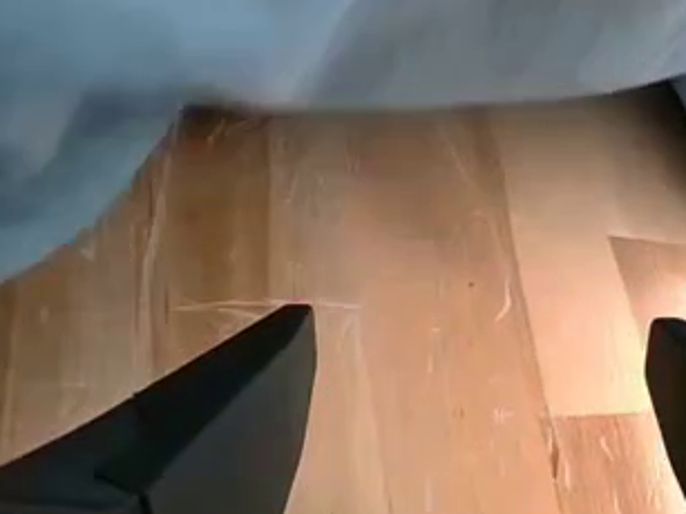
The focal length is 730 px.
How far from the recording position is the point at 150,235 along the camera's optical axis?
14.7cm

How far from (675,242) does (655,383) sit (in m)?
0.139

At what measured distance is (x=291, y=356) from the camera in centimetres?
9.3

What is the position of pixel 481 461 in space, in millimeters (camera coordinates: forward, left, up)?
(157, -30, -44)

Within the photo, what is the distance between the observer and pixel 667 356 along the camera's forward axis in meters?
0.098

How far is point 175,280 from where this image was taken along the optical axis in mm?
144

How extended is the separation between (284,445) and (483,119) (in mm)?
140

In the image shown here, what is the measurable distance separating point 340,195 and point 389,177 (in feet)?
0.054

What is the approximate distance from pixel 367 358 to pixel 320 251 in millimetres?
26

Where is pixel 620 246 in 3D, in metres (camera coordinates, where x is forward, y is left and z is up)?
(0.211, -0.083, 0.003)

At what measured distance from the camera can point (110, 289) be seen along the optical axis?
138 mm

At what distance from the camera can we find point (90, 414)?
0.416 ft

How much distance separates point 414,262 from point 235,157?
0.048 meters

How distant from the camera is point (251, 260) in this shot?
15.4cm

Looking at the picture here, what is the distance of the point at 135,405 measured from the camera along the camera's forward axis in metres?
0.076

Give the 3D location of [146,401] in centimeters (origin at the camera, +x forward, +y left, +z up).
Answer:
(7.7, 2.0, -1.5)

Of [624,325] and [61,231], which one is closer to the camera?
[61,231]

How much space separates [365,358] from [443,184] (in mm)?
57

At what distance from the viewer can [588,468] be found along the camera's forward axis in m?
0.169

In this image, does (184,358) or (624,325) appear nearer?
(184,358)
